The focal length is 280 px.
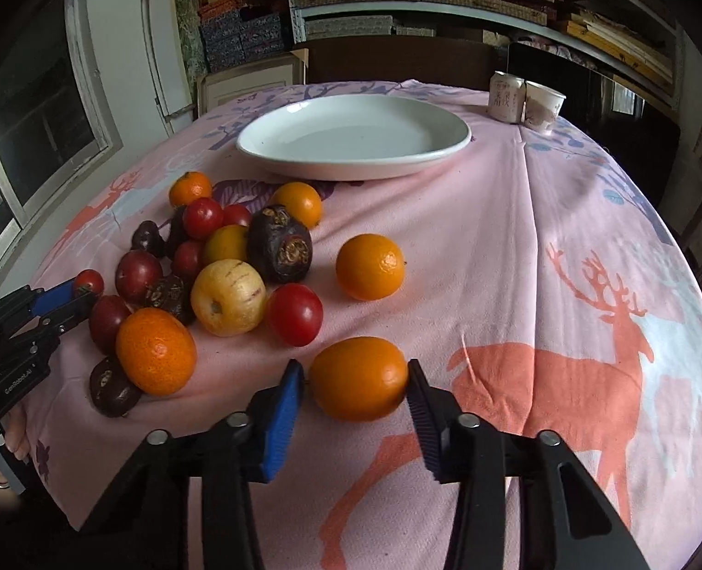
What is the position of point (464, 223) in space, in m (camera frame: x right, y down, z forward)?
(0.085, -0.047, 0.198)

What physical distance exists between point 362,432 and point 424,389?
3.6cm

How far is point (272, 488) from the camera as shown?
9.2cm

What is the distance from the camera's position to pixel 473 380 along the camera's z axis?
11.9 centimetres

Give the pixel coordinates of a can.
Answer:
[505, 97]

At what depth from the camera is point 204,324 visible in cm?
13.5

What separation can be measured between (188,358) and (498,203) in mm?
249

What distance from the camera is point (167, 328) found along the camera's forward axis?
0.374 feet

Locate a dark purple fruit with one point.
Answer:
(114, 387)

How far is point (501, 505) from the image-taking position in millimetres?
41

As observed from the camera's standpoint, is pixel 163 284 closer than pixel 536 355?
No

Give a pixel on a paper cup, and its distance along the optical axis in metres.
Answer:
(544,105), 0.309 metres

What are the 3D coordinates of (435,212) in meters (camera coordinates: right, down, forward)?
(0.066, -0.057, 0.208)

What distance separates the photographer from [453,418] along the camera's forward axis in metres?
0.076

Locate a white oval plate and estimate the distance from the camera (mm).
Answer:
[353, 139], 300 mm

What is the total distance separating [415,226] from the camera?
7.85 inches

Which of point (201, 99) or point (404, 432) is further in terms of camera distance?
point (201, 99)

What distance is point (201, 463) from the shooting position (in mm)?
60

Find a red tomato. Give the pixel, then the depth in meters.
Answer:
[294,314], 0.129 meters

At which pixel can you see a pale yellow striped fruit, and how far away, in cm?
(228, 298), 12.8 cm

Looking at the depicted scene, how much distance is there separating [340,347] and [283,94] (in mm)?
650

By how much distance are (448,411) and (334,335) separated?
77 millimetres

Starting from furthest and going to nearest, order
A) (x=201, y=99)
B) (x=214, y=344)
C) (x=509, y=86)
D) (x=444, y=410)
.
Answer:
(x=201, y=99), (x=509, y=86), (x=214, y=344), (x=444, y=410)
